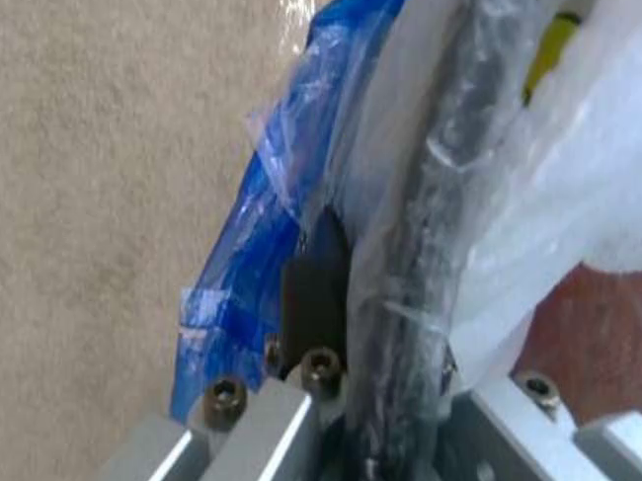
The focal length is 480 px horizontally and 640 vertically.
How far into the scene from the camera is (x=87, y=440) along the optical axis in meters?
0.352

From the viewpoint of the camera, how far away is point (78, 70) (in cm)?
37.0

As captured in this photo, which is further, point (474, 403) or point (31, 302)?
point (31, 302)

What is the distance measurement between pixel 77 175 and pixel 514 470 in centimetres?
36.5

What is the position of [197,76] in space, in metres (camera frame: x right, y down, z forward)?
(-0.110, -0.109, 0.426)

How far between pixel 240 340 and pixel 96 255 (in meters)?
0.260

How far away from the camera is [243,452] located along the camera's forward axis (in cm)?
7.8

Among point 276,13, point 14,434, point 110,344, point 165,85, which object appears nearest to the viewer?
point 14,434

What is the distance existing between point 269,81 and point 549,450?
0.426 metres

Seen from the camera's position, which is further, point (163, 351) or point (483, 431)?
point (163, 351)

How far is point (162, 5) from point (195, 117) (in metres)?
0.076

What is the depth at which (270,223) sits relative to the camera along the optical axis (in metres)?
0.157

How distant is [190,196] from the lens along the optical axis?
1.357 feet

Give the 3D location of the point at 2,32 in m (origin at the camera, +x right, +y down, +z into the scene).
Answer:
(-0.233, -0.114, 0.342)

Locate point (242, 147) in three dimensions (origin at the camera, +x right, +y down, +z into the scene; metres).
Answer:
(-0.073, -0.065, 0.447)

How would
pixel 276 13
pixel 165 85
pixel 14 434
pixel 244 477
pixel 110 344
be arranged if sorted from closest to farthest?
pixel 244 477 → pixel 14 434 → pixel 110 344 → pixel 165 85 → pixel 276 13

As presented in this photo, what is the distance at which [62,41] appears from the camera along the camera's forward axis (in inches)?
14.39

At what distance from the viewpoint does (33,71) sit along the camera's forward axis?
1.154ft

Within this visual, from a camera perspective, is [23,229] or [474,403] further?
[23,229]

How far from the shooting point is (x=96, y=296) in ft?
1.194

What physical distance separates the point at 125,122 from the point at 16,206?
9.5cm

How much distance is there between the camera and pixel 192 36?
426 mm
